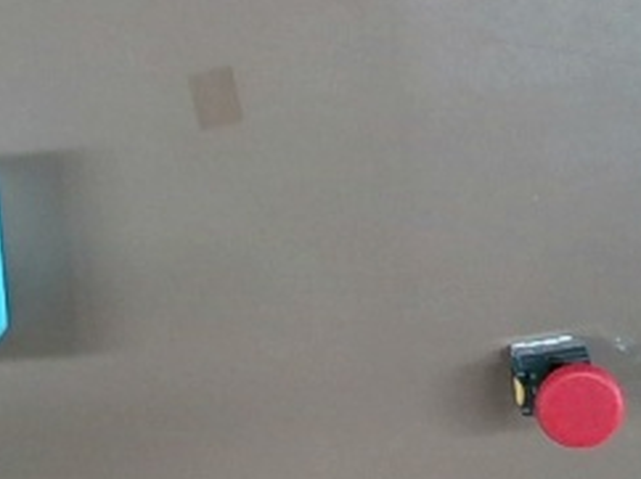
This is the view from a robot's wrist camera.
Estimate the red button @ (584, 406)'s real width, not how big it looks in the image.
It's about 38 mm across.
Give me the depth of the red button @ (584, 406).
454 mm, roughly.
